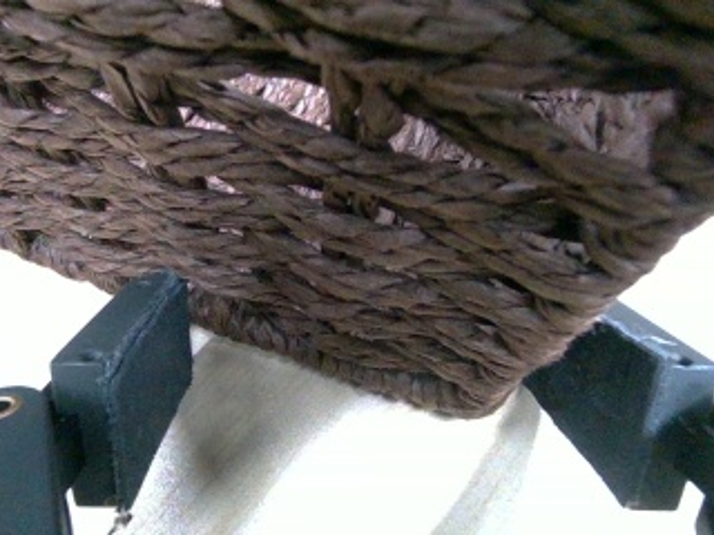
Prompt: Can you tell how far the spot at pixel (679, 255) is from the camera in cm? Leave out the unit.
Response: 12.9

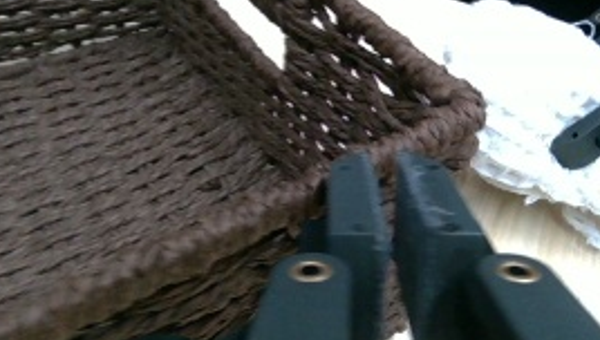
Prompt: Can you tell how far the spot at pixel (92, 115) is from the camera in cm? Leave out the unit.
Response: 29.6

